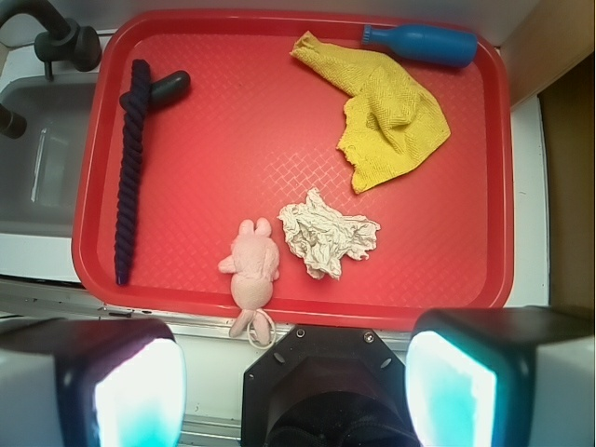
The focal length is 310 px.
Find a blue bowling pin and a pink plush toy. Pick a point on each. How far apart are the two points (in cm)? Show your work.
Blue bowling pin: pixel (423, 41), depth ≈ 28.9 cm
Pink plush toy: pixel (253, 270), depth ≈ 24.9 cm
Offset in the image plane ≈ 27.2 cm
Depth offset = 28.9 − 24.9 = 4.0 cm
Straight-line distance = √(offset in the image plane² + depth offset²) = √(27.2² + 4.0²) = 27.5 cm
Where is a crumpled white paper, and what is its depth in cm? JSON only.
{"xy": [327, 234], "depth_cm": 26.0}
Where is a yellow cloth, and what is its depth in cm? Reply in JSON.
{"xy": [392, 116], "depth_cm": 28.4}
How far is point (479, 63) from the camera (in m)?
0.300
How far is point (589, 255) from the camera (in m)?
0.243
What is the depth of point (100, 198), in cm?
30.4
